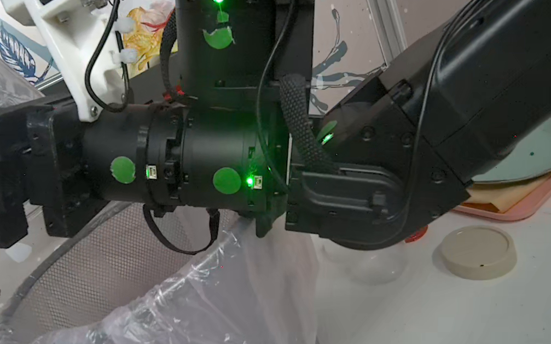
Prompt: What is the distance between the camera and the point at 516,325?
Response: roughly 42.0 cm

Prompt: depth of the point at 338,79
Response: roughly 86.6 cm

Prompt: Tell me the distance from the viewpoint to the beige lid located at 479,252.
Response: roughly 50.6 cm

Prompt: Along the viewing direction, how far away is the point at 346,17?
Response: roughly 85.9 cm

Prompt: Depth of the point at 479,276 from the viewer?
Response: roughly 48.4 cm

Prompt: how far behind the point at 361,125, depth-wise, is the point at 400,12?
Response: roughly 70.0 cm

